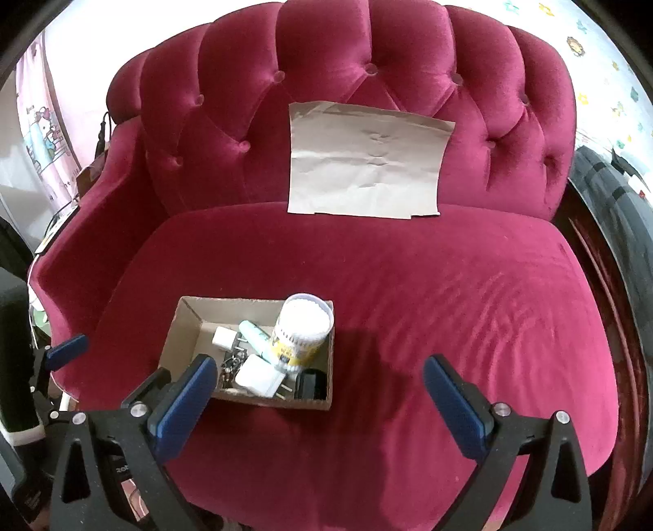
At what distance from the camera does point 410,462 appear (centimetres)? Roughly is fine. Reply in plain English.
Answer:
Along the camera's viewing axis, point 410,462 is 22cm out.
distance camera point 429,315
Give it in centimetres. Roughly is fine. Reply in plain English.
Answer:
The distance between the lens and point 429,315 is 33cm.
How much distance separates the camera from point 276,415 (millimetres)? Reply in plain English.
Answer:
Along the camera's viewing axis, point 276,415 is 273mm out.
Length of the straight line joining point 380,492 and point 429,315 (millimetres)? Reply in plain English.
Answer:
Point 429,315 lies at a distance from point 380,492 of about 245mm.
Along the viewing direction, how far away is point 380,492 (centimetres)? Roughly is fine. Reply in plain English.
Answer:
Looking through the camera, point 380,492 is about 21cm away.
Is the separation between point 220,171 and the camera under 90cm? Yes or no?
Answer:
yes
